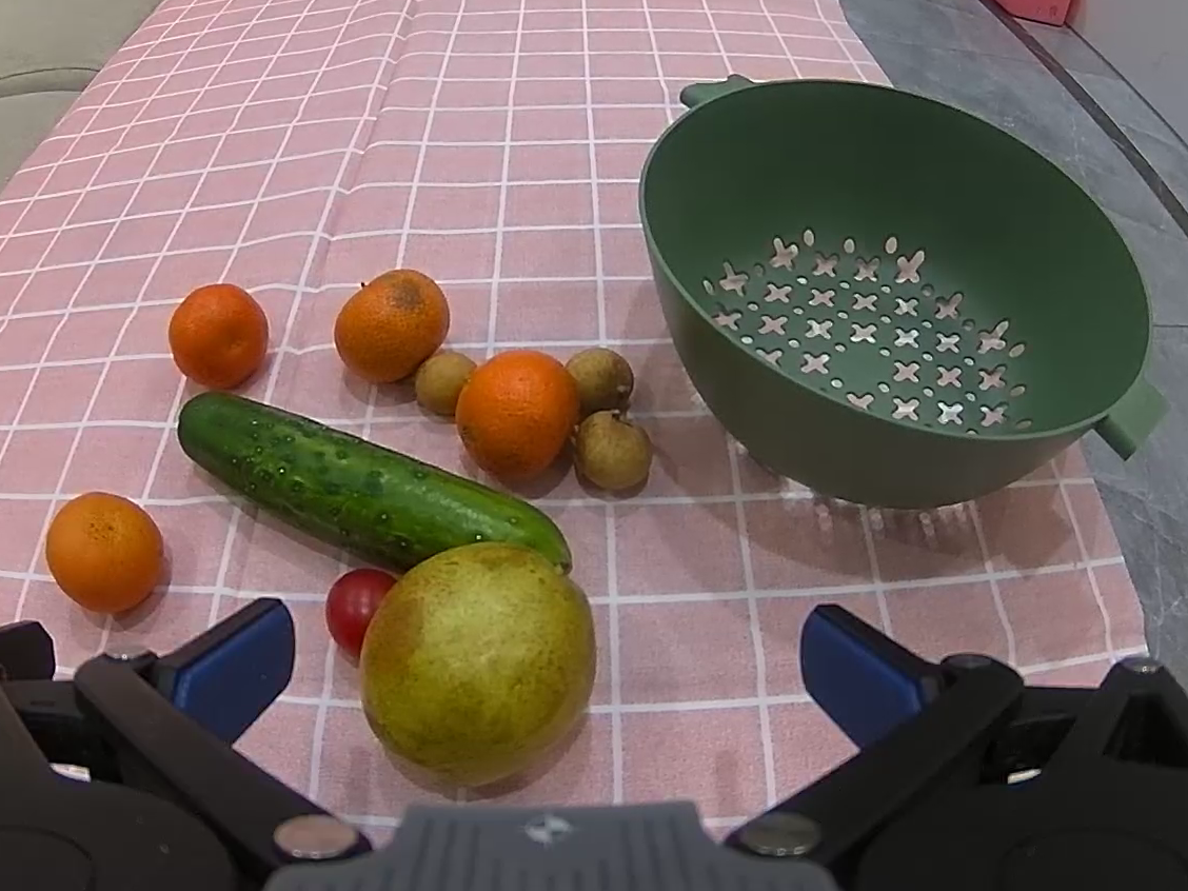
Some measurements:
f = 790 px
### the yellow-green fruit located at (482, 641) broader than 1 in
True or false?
True.

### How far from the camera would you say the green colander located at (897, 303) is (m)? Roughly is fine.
I'd say 0.34 m.

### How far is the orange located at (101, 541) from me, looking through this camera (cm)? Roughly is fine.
Roughly 24 cm from the viewpoint.

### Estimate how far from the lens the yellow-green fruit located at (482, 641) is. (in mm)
About 191 mm.

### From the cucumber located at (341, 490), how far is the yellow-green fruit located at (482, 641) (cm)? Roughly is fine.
8 cm

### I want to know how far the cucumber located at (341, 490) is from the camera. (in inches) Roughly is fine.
The depth is 10 in.

